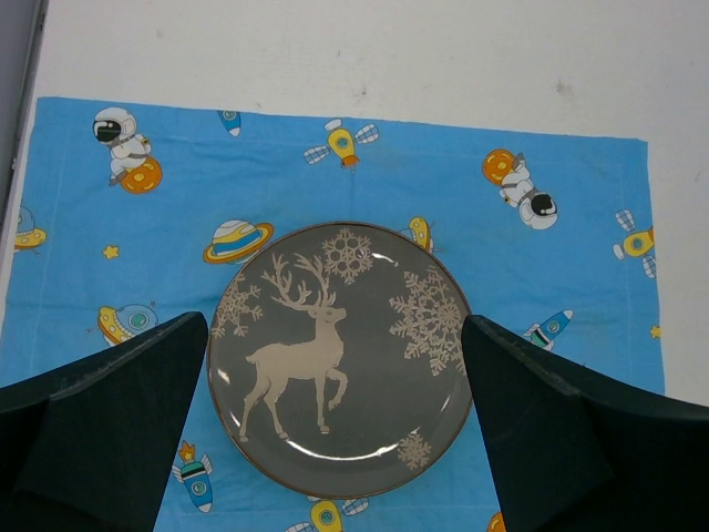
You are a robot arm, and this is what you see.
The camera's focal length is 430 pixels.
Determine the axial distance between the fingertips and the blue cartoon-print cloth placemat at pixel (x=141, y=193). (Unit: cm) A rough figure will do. 20
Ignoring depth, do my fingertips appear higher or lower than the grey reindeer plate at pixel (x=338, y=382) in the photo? higher
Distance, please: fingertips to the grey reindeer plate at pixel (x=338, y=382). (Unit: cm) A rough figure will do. 21
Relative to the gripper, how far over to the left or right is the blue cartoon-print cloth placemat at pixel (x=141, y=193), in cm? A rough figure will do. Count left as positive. 17
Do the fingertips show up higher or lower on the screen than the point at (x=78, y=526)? higher
